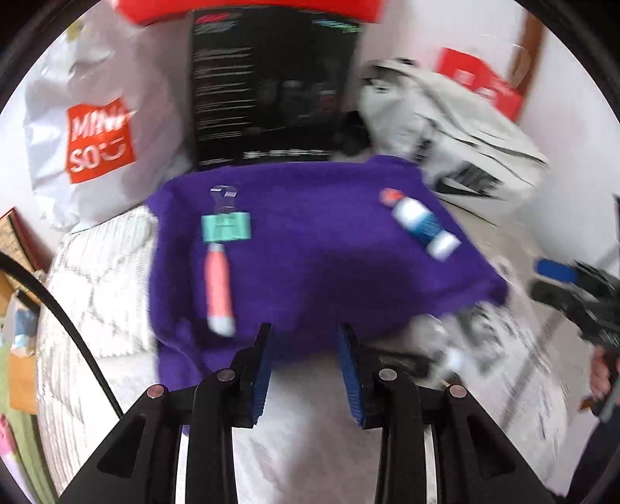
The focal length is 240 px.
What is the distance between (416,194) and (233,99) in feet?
0.903

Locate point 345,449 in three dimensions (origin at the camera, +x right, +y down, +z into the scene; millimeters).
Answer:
(29, 134, 138)

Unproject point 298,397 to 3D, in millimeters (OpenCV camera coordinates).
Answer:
(-5, 95, 160)

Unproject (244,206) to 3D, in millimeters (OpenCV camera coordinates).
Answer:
(-70, -72, 257)

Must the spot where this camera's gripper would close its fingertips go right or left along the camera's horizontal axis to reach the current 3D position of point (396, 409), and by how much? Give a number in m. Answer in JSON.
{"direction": "right", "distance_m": 0.027}

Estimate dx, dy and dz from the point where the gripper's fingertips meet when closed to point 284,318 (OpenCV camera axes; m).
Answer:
(-0.017, 0.005, 0.059)

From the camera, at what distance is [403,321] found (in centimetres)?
17.2

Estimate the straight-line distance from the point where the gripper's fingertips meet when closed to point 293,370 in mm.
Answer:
59

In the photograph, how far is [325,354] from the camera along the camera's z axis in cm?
18.2

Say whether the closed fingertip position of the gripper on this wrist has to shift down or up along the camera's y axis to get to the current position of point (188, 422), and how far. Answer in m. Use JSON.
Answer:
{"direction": "down", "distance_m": 0.019}

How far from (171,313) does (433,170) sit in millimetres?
372

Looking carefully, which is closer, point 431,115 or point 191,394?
point 191,394

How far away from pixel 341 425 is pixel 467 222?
1.189ft

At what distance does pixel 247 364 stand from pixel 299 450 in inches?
4.26

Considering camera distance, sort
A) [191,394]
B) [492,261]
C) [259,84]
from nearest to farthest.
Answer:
[191,394]
[259,84]
[492,261]

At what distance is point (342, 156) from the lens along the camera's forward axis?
37.6 centimetres

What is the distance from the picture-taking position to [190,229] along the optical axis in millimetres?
220

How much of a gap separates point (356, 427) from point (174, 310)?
6.39 inches

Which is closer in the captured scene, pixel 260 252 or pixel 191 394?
pixel 191 394

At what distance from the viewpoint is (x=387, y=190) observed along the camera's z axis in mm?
293

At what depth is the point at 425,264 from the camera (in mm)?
247

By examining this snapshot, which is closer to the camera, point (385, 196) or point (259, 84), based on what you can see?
point (259, 84)

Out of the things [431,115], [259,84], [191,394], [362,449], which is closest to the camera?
[191,394]

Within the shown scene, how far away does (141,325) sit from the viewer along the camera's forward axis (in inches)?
6.68

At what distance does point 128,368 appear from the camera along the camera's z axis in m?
0.142

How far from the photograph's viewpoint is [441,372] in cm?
18.1

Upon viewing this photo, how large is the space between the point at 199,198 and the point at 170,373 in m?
0.188
